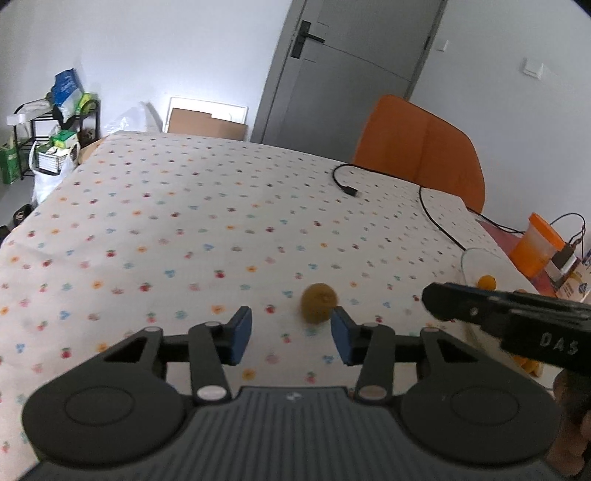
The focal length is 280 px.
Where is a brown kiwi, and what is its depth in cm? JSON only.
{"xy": [318, 303], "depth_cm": 18.3}
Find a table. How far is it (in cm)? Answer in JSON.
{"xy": [184, 221], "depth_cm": 23.4}
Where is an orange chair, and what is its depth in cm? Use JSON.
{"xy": [421, 147], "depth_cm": 69.2}
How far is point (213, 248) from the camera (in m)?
0.219
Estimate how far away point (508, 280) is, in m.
0.294
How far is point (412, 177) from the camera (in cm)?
71.6
